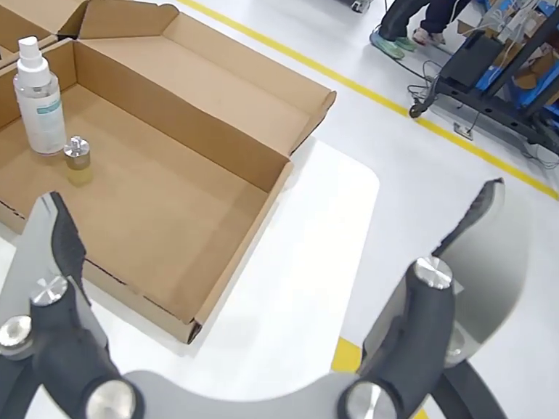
is there a spray bottle here
yep
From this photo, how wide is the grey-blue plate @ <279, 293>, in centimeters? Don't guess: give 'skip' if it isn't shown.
skip
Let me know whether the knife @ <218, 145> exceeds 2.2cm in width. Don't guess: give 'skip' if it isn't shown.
skip
